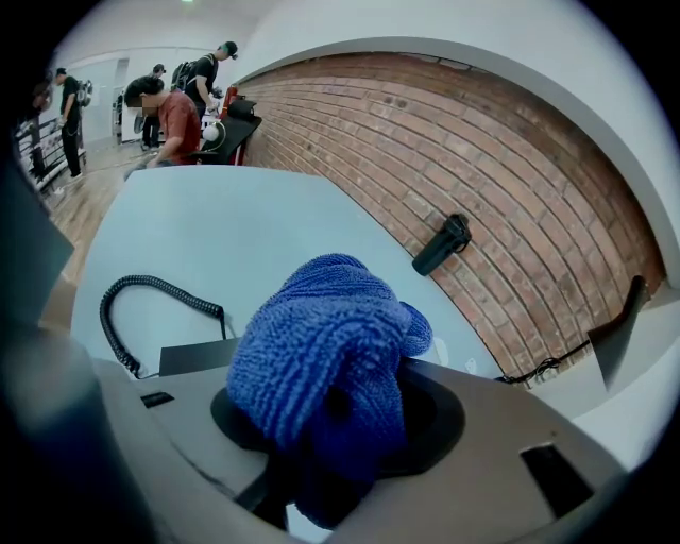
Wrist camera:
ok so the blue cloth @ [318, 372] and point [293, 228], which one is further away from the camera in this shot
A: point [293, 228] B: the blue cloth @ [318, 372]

A: point [293, 228]

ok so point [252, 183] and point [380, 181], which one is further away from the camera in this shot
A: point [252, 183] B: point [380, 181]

B: point [380, 181]

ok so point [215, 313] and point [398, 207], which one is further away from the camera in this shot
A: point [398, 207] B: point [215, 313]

A: point [398, 207]

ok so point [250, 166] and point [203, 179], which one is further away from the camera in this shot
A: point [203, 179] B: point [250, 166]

B: point [250, 166]

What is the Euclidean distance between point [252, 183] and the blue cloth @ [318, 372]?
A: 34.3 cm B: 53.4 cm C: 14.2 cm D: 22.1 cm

B: 53.4 cm

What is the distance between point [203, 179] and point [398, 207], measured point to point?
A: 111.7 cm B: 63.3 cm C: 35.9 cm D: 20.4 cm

B: 63.3 cm

